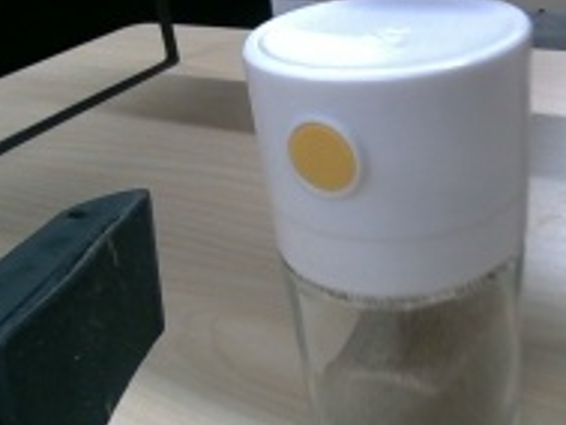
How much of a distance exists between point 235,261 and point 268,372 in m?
0.084

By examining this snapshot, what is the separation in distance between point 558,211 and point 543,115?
0.129 m

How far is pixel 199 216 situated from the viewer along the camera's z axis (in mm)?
394

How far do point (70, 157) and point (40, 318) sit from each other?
1.442 feet

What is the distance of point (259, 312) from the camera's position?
1.019 ft

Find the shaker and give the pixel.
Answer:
(399, 252)

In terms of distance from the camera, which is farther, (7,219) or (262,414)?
(7,219)

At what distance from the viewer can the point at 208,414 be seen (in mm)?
264

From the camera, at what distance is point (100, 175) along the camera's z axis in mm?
458

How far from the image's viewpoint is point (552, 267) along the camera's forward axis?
30.4 centimetres

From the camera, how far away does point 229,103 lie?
0.537 m

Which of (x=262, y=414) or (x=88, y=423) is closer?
(x=88, y=423)

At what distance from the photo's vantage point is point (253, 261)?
347 millimetres

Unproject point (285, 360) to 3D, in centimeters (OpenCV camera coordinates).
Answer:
(0.2, 6.2, 28.2)

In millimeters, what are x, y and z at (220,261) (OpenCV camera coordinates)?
(-31, 25, 352)

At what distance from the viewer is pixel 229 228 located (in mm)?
376

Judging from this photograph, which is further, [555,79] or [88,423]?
[555,79]

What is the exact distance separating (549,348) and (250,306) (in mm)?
137
